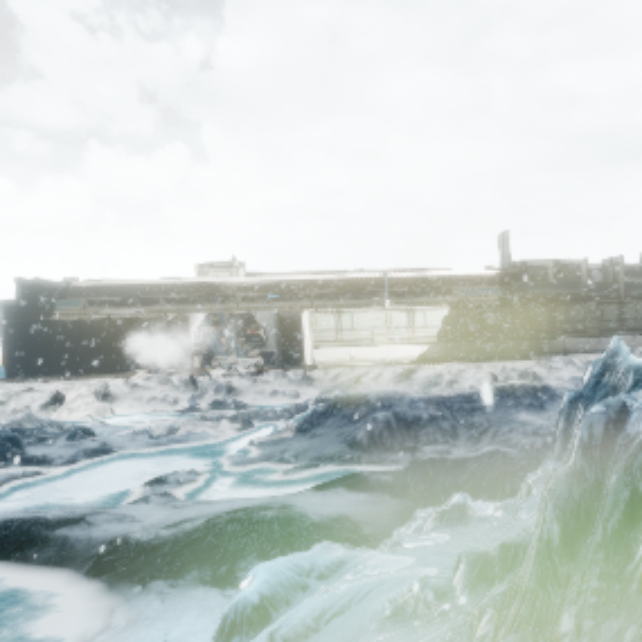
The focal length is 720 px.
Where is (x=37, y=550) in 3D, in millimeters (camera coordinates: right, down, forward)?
(-4647, 3972, 12989)

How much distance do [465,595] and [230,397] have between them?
24608 mm

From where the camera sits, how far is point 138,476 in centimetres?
2023

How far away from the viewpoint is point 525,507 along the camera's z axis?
8073mm

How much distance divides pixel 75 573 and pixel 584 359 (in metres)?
25.9

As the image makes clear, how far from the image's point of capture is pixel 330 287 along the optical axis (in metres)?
38.5

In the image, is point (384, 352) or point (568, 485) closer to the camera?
point (568, 485)

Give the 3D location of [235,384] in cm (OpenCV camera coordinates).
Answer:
(-346, 294, 3258)

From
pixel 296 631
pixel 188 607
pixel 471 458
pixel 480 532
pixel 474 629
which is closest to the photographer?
pixel 474 629

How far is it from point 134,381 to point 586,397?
95.4ft

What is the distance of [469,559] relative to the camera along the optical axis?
6.74m

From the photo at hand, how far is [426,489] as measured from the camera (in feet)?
42.4

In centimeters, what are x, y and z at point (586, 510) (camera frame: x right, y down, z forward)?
(179, 128, 451)

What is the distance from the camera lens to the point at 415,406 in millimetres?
19827

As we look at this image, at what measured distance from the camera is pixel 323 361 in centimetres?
3628

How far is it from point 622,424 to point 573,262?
3437 cm

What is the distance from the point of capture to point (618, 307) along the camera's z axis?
34845 mm

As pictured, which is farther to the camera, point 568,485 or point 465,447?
point 465,447

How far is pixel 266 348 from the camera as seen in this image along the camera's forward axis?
36.1 metres

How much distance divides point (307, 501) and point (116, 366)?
25.8 meters

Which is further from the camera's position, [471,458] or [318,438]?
[318,438]

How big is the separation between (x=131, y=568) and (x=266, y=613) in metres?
3.86

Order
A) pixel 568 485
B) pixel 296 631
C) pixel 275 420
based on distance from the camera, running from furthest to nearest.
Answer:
pixel 275 420 → pixel 296 631 → pixel 568 485
